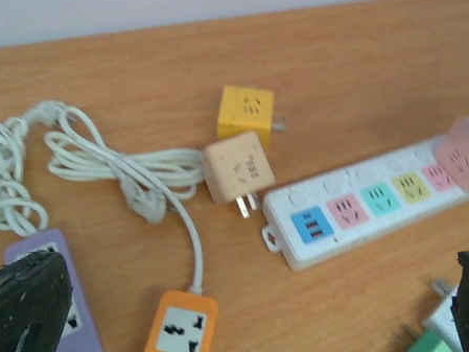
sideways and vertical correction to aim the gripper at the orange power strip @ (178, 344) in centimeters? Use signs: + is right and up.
(-6.5, -21.8)
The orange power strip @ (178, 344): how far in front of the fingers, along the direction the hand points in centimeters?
14.3
